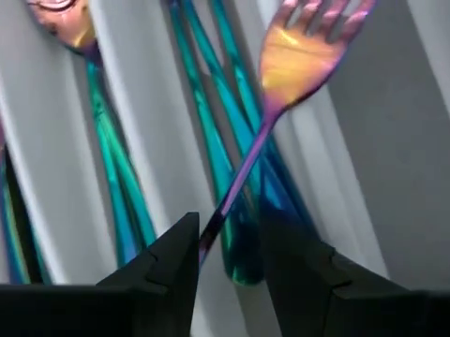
Would a gripper starting at the right edge of the image have more or less risk of hitting the spoon located at (62,15) than one at the left edge? -> less
To bring the fork located at (301,54) horizontally closer to the spoon located at (62,15), is moving it leftward in the image the wrong way? -> no
